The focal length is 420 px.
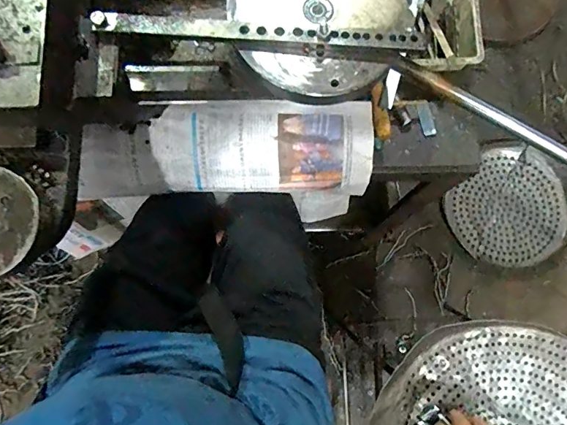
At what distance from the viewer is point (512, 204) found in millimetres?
1272

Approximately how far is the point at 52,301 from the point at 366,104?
1124 millimetres

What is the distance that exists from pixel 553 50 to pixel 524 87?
0.150 m

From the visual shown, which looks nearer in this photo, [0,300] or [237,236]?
[237,236]

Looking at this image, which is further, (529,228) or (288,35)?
(529,228)

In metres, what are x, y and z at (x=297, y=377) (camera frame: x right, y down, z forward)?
(0.017, 0.196, 0.488)

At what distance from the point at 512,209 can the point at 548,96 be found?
0.410 metres

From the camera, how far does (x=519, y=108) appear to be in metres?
1.394

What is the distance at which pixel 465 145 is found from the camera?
129.0 cm

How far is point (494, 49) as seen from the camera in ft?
4.543

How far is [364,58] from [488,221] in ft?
3.307

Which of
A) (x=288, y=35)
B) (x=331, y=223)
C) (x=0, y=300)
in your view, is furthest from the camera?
(x=0, y=300)

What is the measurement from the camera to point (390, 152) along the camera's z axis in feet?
1.874

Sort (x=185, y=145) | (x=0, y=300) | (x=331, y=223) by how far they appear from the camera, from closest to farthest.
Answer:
(x=185, y=145)
(x=331, y=223)
(x=0, y=300)

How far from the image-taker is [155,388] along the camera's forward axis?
1.220 feet

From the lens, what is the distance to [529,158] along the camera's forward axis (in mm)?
1273

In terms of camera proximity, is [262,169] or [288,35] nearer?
[288,35]

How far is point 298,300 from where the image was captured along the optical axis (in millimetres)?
546

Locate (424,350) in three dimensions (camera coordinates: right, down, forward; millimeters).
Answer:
(192, 188, 553)

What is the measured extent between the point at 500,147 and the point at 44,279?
1427 mm

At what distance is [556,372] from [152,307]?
21.52 inches

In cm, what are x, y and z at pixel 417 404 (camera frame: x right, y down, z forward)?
(18.0, 25.8, 54.5)

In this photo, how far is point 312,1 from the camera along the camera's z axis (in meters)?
0.441
